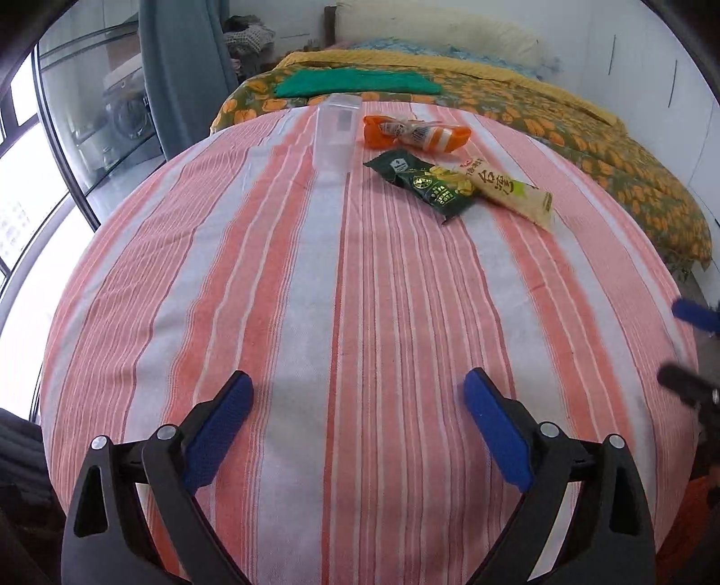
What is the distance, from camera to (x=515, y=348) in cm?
12.2

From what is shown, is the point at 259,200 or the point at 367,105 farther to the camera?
the point at 367,105

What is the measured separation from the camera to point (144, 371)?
11.2 centimetres

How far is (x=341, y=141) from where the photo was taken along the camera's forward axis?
19.1 cm

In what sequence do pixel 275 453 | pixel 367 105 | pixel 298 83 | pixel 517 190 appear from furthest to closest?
1. pixel 298 83
2. pixel 367 105
3. pixel 517 190
4. pixel 275 453

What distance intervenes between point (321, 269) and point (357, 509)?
120 millimetres

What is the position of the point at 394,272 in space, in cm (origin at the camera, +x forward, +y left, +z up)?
(15.2, -2.0, 1.6)

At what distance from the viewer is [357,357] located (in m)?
0.121

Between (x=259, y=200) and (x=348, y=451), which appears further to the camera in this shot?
(x=259, y=200)

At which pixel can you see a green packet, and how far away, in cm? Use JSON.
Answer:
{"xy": [423, 185], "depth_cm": 18.1}

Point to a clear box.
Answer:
[335,135]

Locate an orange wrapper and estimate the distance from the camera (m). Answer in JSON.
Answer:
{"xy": [416, 133], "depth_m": 0.232}

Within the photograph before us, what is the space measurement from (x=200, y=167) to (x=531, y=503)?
35.9 cm

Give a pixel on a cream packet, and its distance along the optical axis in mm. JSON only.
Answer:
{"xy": [509, 191], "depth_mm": 176}

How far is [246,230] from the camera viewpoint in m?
0.176

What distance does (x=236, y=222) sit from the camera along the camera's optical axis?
0.595 ft

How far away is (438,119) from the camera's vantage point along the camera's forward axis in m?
0.323

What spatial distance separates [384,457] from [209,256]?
155 mm

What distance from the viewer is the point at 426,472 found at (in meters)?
0.090

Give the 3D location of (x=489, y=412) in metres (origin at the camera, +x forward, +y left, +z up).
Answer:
(0.086, -0.047, -0.040)

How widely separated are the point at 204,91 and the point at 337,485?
74.74 inches
